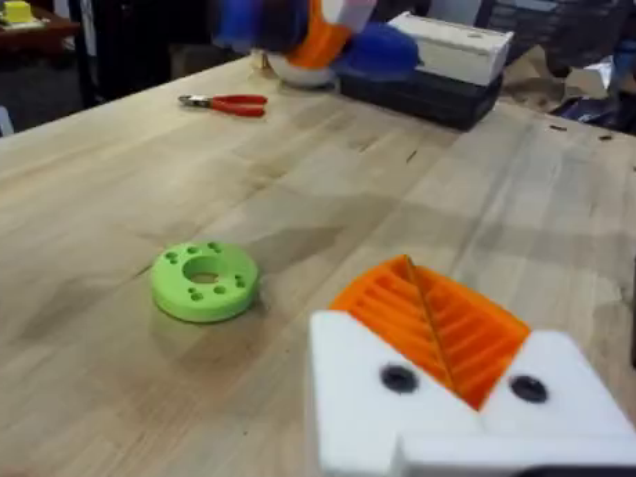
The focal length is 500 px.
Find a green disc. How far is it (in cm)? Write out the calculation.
Position in the image: (205, 274)
Edge pixels: (152, 282), (256, 282)
Size in pixels = 256 - 152 = 104 px
Actual size ~ 8.3 cm
Depth = focal length * actual size / size in pixels = 500 * 8.3 / 104 = 39.9 cm
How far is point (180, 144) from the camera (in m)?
0.652
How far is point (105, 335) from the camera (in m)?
0.378
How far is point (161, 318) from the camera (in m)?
0.397
